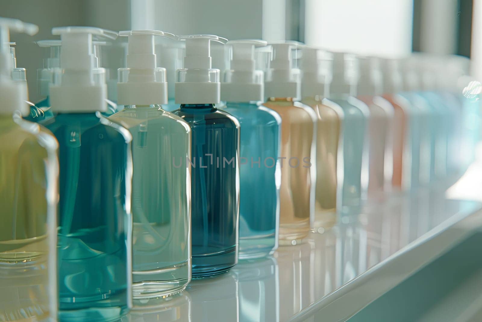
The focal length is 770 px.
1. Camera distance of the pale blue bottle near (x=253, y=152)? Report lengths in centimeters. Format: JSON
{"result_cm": 63.9}
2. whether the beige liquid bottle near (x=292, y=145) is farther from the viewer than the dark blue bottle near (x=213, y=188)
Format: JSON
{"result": true}
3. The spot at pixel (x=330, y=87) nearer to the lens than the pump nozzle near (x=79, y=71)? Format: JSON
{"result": false}
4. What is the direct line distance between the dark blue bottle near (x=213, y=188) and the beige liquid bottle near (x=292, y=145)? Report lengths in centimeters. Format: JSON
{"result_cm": 12.6}
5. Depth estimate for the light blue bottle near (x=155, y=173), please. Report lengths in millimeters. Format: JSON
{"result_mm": 533}
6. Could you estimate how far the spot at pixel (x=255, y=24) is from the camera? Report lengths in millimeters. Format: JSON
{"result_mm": 915}
